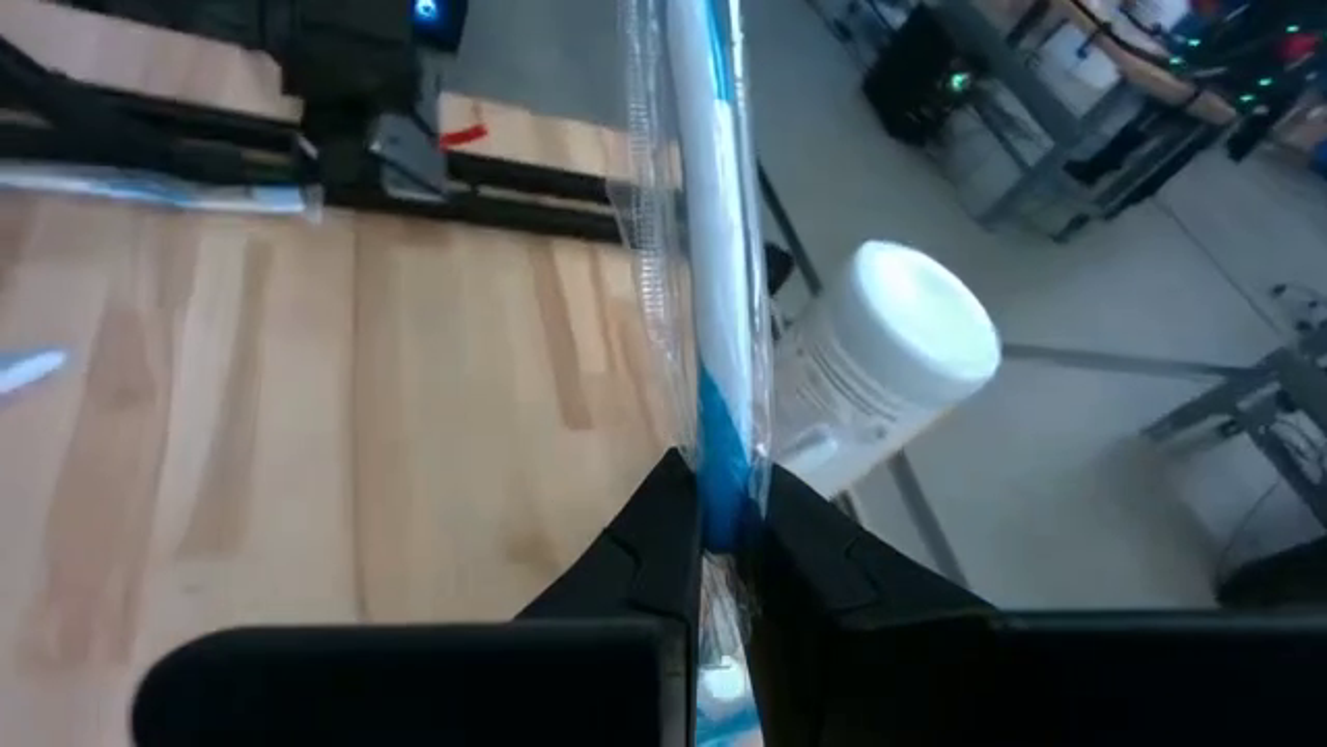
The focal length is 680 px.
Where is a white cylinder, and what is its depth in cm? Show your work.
Location: (886, 353)
Edge pixels: (806, 309), (924, 426)
Span in pixels = √((924 − 806)² + (426 − 309)²) = 166 px
Physical span ≈ 9.6 cm
Depth = focal length × physical span ÷ span in pixels = 680 × 9.6 ÷ 166 = 39.3 cm
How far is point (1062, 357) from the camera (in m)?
2.693
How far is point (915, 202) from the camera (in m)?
2.992
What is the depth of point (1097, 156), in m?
3.268
